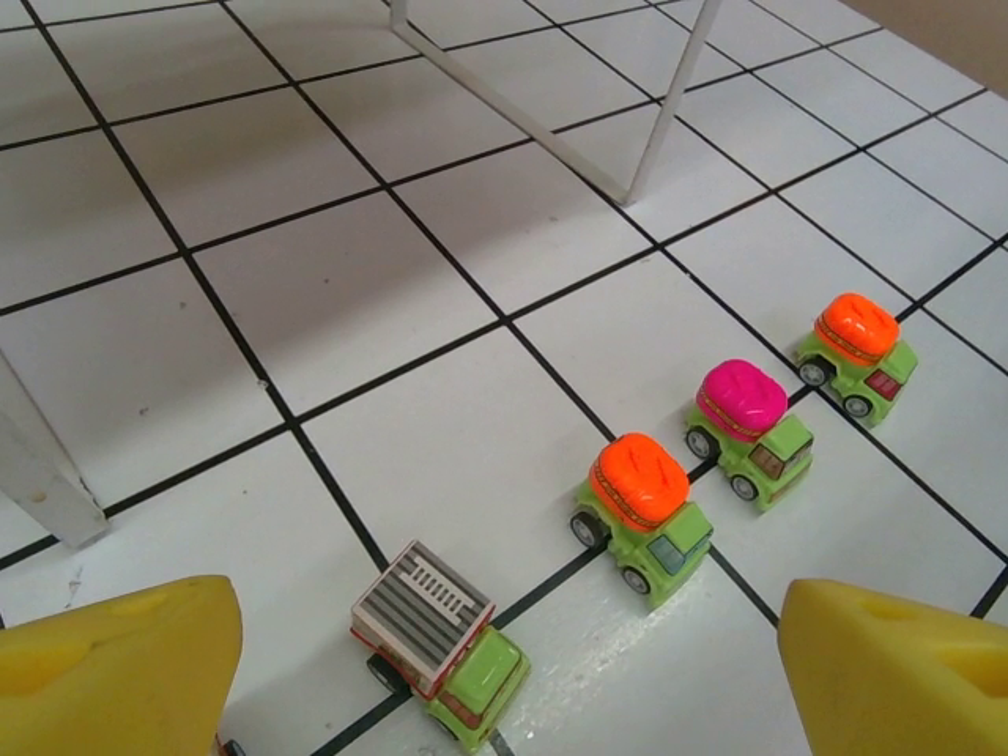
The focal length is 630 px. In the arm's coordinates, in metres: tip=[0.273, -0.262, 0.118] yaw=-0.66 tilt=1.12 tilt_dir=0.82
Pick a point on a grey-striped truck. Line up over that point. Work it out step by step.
Grey-striped truck: pixel (437, 638)
Spot straight below the gripper: (451, 710)
Offset right in the picture ≈ -0.005 m
Offset up in the picture ≈ 0.015 m
Picture right, in the arm's axes = (cos(yaw), sin(yaw)) = (cos(-0.66), sin(-0.66)) = (0.790, -0.613)
Picture up, in the arm's axes = (-sin(yaw), cos(yaw)) = (0.613, 0.790)
Move = offset right × picture right + offset up × picture up = -0.005 × (0.790, -0.613) + 0.015 × (0.613, 0.790) = (0.005, 0.015) m
Goal = tip + move = (0.273, -0.262) + (0.005, 0.015) = (0.278, -0.247) m
Length of the move = √(0.005² + 0.015²) = 0.016 m
Already lined up (within 0.02 m)? 0.016 < 0.02, so yes
